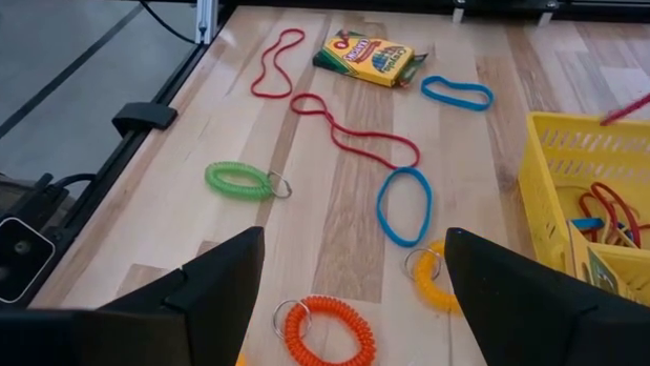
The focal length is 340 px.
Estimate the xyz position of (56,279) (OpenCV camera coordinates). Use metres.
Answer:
(-0.188, 0.067, 0.236)

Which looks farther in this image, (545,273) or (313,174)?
(313,174)

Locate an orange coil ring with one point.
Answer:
[322,333]

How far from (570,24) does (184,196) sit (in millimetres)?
504

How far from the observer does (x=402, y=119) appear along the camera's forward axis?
33.0 cm

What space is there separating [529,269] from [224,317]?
0.068 metres

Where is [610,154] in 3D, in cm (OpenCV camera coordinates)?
(21.3, -2.2, 25.4)

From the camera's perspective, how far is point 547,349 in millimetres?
65

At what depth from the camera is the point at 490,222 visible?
25.6 cm

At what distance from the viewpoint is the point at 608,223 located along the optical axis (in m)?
0.235

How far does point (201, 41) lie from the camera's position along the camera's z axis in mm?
428

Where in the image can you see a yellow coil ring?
[436,278]

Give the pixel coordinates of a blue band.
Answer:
[403,206]

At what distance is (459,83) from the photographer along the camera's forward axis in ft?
1.173

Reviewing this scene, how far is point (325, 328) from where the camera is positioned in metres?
0.211

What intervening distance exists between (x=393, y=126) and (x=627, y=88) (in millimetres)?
253

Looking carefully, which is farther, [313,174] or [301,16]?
[301,16]

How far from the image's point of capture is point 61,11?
7.783 ft

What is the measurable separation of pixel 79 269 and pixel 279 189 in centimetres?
15.4
